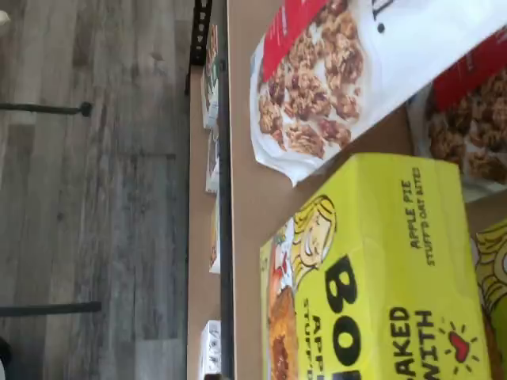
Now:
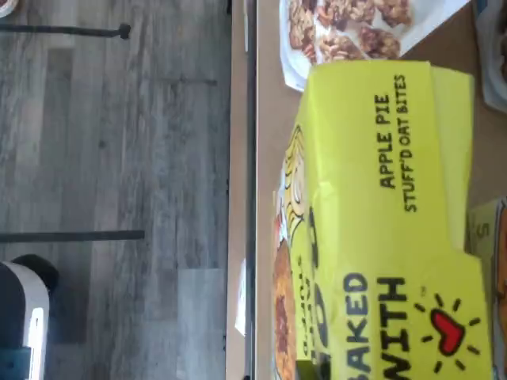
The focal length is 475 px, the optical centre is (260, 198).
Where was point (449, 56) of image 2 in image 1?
[388, 139]
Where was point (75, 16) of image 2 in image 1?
[37, 94]
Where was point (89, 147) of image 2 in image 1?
[46, 220]
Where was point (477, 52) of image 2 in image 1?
[409, 135]
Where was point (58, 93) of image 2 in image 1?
[17, 167]
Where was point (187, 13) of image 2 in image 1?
[147, 93]
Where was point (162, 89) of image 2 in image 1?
[122, 162]
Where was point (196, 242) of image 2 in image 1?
[155, 312]
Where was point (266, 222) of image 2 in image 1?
[243, 279]
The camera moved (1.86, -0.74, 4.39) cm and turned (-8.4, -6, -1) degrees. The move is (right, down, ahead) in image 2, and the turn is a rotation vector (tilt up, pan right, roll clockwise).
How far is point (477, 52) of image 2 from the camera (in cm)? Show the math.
In image 1: (409, 135)
Lens distortion: small
Without the rotation = (409, 135) rotated by (8.4, 6, 1) degrees = (473, 61)
Parallax in y = 61 − 52 = 9 px, too small to triangulate
Depth ≈ 31.5 cm
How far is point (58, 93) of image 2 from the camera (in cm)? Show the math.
In image 1: (17, 167)
Lens distortion: small
Without the rotation = (17, 167) rotated by (8.4, 6, 1) degrees = (74, 95)
Parallax in x = 74 − 58 = 16 px
Pixels from centre = 74 − 260 = -186 px
Depth = (focal length × move right − pixels from centre × move ahead) / parallax = (475 × 1.86 − (-186) × 4.39) / 16 = (883.5 − (-816.54)) / 16 = 1700.04 / 16 = 106.3 cm
